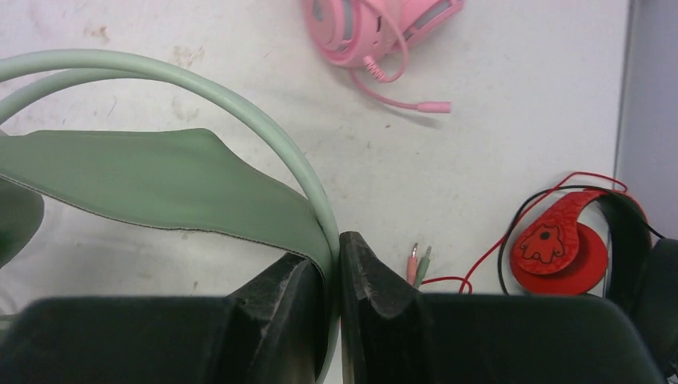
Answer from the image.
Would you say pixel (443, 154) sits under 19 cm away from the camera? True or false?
False

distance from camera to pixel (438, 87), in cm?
37.7 cm, roughly.

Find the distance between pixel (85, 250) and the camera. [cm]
Close to 28.1 cm.

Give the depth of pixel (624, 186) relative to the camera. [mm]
443 mm, roughly.

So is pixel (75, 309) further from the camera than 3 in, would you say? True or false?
False

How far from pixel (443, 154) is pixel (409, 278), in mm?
My estimate is 137 mm.

